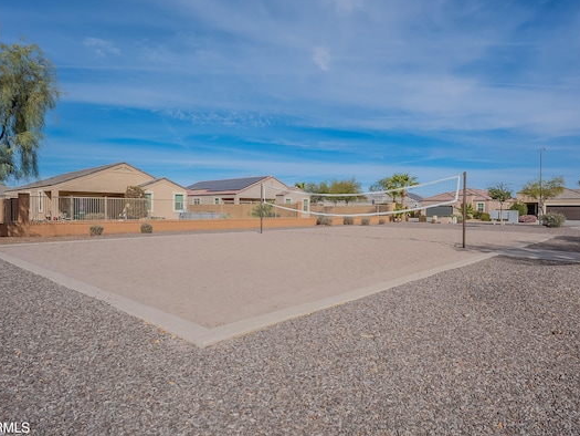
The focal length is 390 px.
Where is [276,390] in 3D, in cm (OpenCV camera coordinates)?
(-10, 136, 309)

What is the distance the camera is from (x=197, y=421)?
2.67m

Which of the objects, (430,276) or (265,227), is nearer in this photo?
(430,276)

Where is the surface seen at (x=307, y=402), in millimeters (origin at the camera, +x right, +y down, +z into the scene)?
(134, 1373, 2894)

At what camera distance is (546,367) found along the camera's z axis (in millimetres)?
3458

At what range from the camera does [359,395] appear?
2.98 metres

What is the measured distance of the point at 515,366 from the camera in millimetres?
3486

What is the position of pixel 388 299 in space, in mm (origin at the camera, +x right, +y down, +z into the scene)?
(1511, 1246, 5879)

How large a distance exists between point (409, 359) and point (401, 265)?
20.6 ft

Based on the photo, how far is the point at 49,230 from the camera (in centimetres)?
1848

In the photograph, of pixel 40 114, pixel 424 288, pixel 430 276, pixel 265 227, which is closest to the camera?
pixel 424 288

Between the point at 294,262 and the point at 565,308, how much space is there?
20.4 feet

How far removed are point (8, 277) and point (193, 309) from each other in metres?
4.93

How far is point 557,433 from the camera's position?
249 cm

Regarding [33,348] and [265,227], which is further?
[265,227]

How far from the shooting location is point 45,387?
3.14m

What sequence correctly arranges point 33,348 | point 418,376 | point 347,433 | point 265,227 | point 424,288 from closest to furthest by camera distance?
point 347,433 → point 418,376 → point 33,348 → point 424,288 → point 265,227

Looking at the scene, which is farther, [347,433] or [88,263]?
[88,263]

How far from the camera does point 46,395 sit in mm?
3018

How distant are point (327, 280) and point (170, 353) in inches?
170

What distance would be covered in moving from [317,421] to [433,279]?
17.7 ft

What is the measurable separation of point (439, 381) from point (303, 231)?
2038cm

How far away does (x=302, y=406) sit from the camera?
2831 mm
